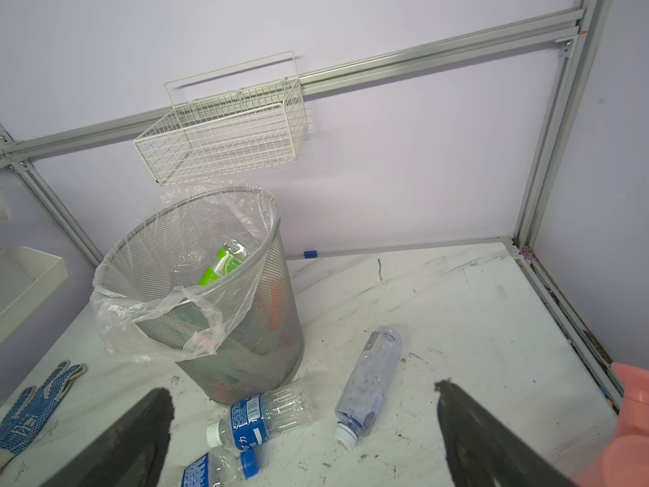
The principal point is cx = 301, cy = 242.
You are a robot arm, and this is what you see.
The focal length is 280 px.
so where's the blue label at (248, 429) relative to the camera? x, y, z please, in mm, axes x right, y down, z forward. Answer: (-75, 259, 405)
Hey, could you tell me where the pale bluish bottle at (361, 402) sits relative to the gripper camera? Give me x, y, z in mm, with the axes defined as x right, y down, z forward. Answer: (89, 222, 407)
